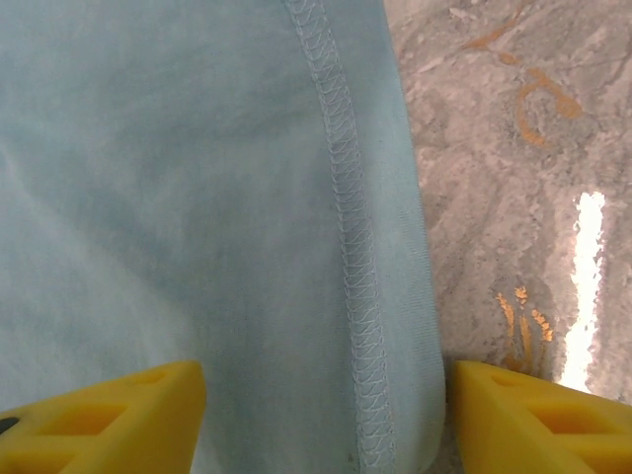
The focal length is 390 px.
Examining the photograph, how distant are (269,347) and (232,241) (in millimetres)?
30

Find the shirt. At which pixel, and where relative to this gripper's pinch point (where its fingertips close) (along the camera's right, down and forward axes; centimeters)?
(178, 197), offset (-4.2, -4.6, 1.8)

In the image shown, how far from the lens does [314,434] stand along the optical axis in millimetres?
101

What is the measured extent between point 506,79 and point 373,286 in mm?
58

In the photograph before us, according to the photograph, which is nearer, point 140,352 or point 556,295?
point 556,295

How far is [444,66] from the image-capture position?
0.094 meters

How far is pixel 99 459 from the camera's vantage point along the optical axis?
54 mm

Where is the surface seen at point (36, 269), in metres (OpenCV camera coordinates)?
(-0.091, 0.010, 0.122)

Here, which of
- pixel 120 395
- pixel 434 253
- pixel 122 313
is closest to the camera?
pixel 120 395

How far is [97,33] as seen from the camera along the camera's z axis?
4.62 inches

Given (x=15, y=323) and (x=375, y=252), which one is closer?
(x=375, y=252)

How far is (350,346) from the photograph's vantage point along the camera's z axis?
0.097 m

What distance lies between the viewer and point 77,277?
119mm

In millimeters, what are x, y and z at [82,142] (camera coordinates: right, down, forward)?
(-74, -29, 118)

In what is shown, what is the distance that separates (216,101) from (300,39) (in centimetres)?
2.8

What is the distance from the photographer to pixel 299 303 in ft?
0.336

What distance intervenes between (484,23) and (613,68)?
0.030m

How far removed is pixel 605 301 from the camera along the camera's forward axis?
8.6 centimetres
